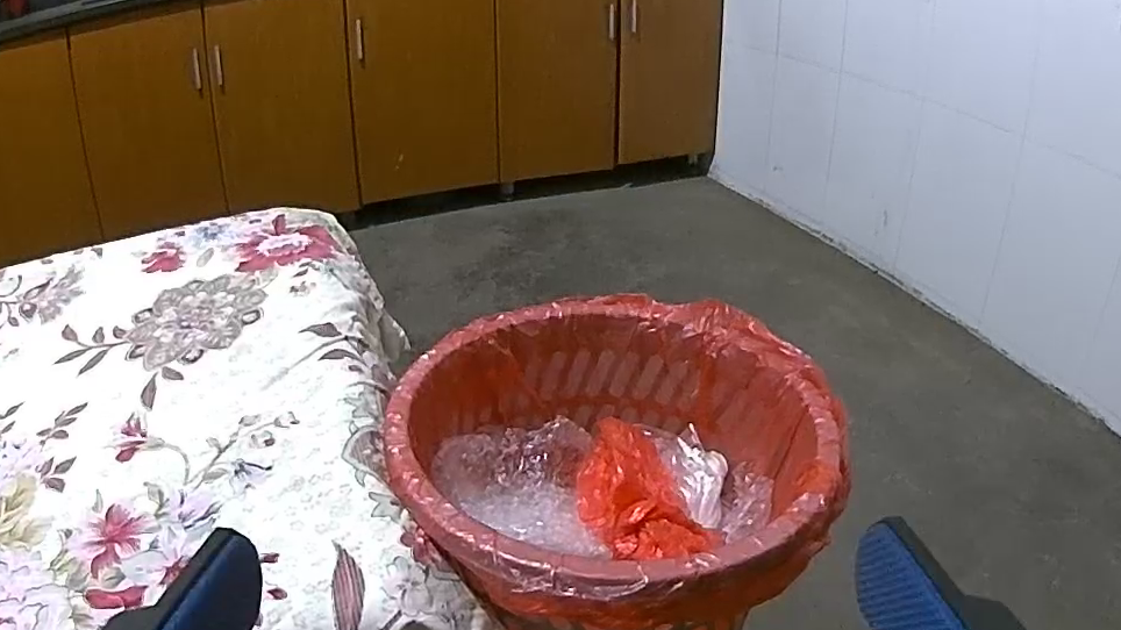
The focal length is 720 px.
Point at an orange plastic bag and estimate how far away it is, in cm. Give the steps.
Pixel: (629, 500)
Edge pixels: (589, 530), (671, 475)
Size in the image = √((671 − 589)² + (530 − 475)²) = 99 px
True size ≈ 7.0 cm
Depth = focal length × true size / size in the image = 720 × 7.0 / 99 = 50.9 cm
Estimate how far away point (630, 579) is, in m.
0.317
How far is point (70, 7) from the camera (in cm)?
142.9
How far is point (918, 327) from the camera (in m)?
1.517
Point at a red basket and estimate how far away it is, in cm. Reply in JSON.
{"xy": [758, 415], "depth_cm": 50.4}
